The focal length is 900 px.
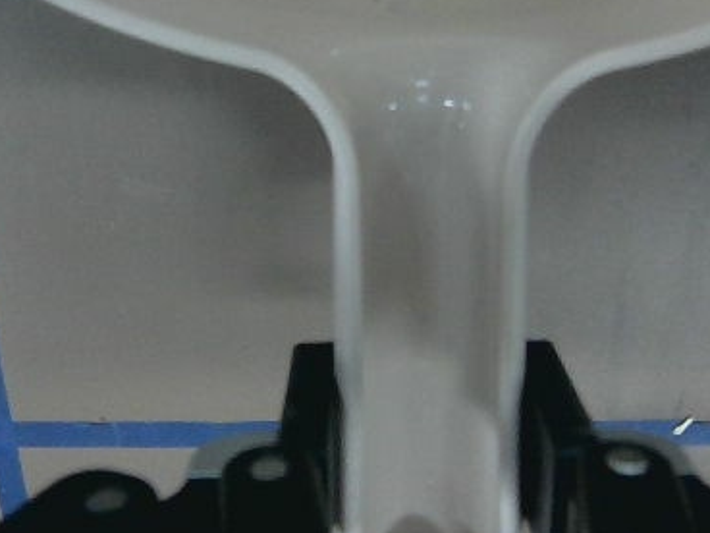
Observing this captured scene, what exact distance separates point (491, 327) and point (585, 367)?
4.96 inches

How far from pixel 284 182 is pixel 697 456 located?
15.4cm

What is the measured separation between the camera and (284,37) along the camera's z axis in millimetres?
156

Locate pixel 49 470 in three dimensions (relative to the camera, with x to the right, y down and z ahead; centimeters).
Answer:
(-9.6, 6.4, 29.0)

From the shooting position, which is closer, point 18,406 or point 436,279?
point 436,279

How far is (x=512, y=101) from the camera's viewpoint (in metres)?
0.15

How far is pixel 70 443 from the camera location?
0.935 ft

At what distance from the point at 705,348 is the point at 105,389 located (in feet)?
0.58

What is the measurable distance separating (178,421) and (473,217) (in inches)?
6.20

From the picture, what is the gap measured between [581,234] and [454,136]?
10.8 centimetres

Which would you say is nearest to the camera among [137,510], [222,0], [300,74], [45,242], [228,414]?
[137,510]

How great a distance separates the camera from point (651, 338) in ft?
0.87

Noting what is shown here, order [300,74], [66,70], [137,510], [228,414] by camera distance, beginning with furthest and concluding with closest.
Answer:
[228,414] → [66,70] → [300,74] → [137,510]

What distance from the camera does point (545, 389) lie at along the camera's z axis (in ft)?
0.45

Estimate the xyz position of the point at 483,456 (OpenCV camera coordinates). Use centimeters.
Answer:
(2.1, 3.2, 15.3)

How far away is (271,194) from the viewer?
247mm

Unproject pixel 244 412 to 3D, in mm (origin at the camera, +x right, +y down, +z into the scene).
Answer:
(-34, 44, 278)

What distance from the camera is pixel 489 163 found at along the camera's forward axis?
152 millimetres

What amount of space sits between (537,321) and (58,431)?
149 millimetres

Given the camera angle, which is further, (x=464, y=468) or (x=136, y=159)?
(x=136, y=159)

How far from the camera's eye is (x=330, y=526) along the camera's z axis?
0.10m

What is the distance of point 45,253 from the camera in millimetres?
256

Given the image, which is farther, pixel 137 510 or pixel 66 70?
pixel 66 70
